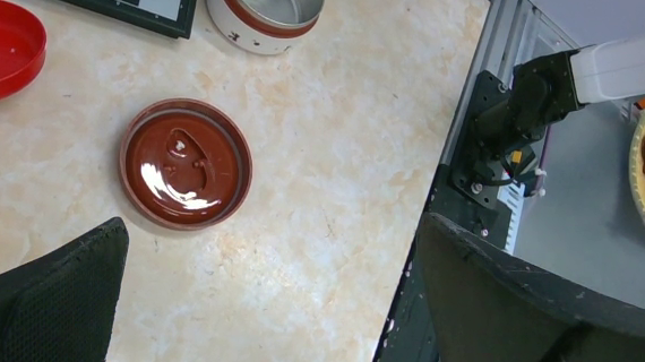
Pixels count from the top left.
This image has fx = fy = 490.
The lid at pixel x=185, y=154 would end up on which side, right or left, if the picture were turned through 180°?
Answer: Right.
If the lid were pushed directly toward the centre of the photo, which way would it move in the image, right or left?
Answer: Right.
